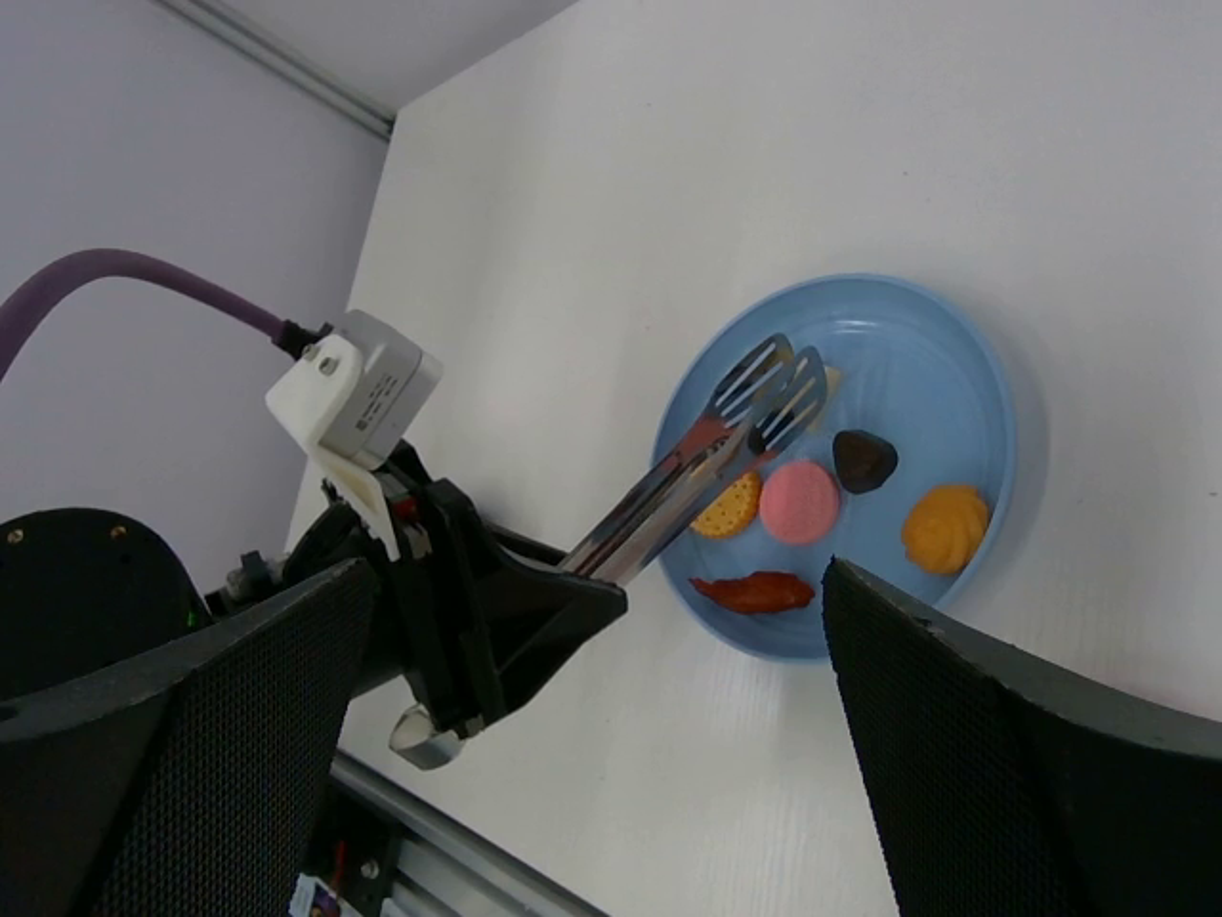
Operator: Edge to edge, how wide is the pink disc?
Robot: Approx. 42 mm
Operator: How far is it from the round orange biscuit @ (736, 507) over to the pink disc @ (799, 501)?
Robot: Approx. 36 mm
